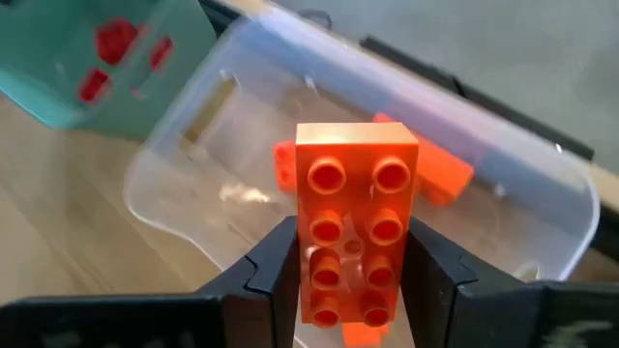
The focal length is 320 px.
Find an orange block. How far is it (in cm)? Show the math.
Pixel: (356, 222)
Opposite edges: (298, 225), (408, 225)
Size in the image = 408 − 298 = 110 px
Actual size ≈ 3.0 cm
Depth = focal length × actual size / size in the image = 320 × 3.0 / 110 = 8.7 cm
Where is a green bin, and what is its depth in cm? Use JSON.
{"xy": [106, 48], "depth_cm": 28.8}
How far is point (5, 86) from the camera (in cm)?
23.4
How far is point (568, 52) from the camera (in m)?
1.024
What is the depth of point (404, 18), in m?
1.194
